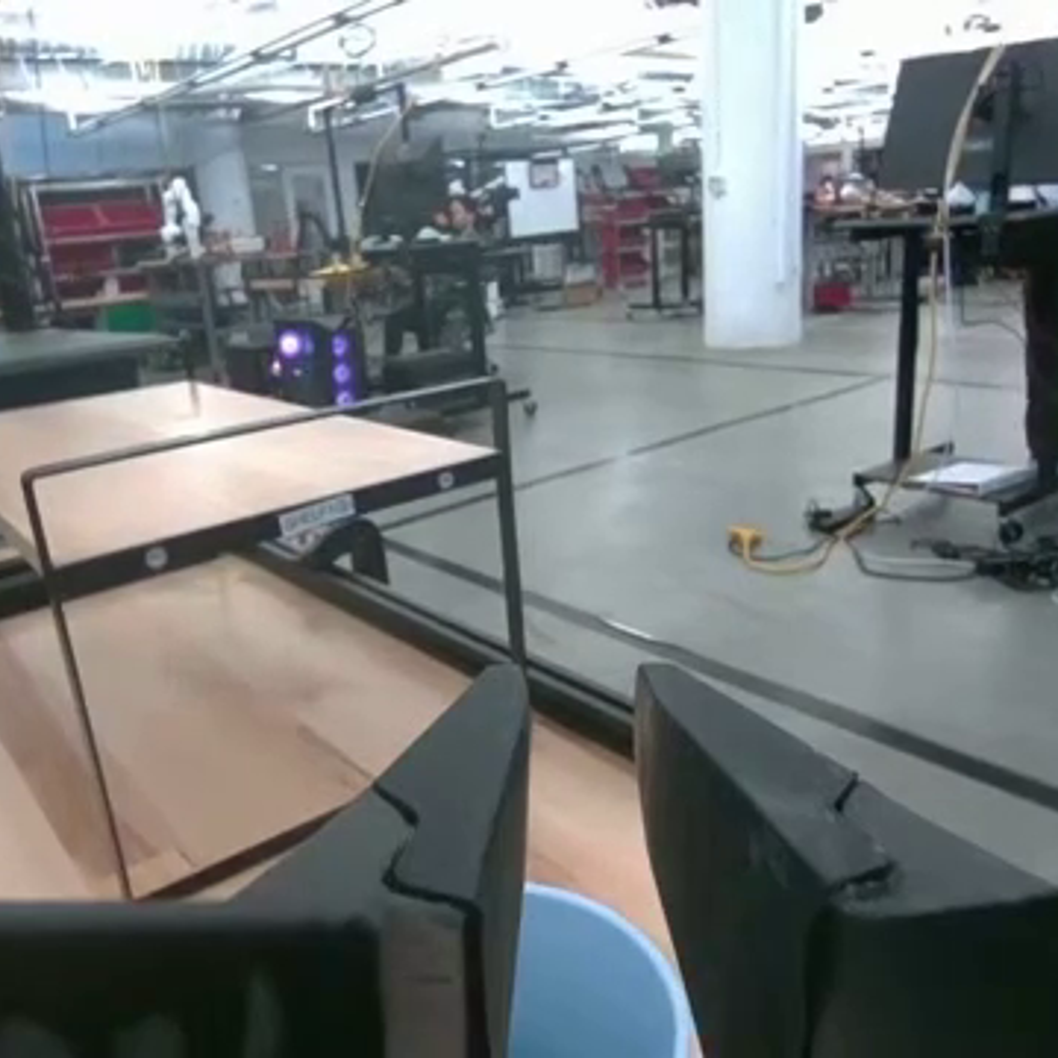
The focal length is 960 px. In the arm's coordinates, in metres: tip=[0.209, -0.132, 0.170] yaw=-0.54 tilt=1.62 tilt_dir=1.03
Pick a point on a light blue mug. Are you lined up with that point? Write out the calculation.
Light blue mug: at (589, 985)
Where the gripper would land if lowered straight down: below the picture
Gap right in the picture: about 0.010 m
Gap up in the picture: about 0.088 m
Picture right, in the arm's axes = (cos(yaw), sin(yaw)) = (cos(-0.54), sin(-0.54)) = (0.858, -0.514)
Picture up, in the arm's axes = (-sin(yaw), cos(yaw)) = (0.514, 0.858)
Move = gap right * picture right + gap up * picture up = 0.010 * (0.858, -0.514) + 0.088 * (0.514, 0.858) = (0.054, 0.070) m
New position = tip + move = (0.209, -0.132) + (0.054, 0.070) = (0.263, -0.062) m
Distance to move = sqrt(0.054^2 + 0.070^2) = 0.088 m
Lined up (within 0.02 m)? 0.088 >= 0.02, so no
